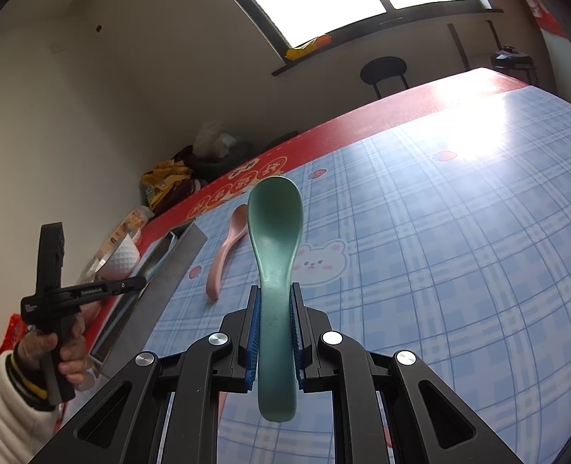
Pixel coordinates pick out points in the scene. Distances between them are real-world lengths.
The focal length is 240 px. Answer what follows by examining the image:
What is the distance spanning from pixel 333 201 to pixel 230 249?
0.479ft

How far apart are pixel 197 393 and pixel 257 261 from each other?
0.275 ft

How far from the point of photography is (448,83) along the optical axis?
34.6cm

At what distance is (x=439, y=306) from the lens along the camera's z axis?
0.384ft

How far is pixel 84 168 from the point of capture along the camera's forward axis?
76.8 cm

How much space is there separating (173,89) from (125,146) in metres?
0.45

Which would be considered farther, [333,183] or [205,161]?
[205,161]

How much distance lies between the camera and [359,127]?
0.39m

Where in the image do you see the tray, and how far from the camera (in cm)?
(174, 266), 31.4 cm

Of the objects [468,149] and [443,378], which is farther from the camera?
[468,149]

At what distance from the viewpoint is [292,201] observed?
0.15m

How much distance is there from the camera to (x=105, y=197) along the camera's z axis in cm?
85.0

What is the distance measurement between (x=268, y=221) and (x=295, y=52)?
119.7cm

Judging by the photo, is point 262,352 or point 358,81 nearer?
point 262,352

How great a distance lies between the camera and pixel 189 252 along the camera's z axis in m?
0.34

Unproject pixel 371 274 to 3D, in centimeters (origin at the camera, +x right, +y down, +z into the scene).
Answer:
(6.3, 3.1, 16.5)

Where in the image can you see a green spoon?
(276, 232)

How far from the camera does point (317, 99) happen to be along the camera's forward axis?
108.9 cm

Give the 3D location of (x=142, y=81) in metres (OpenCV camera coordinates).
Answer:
(-0.876, -0.952, 1.064)
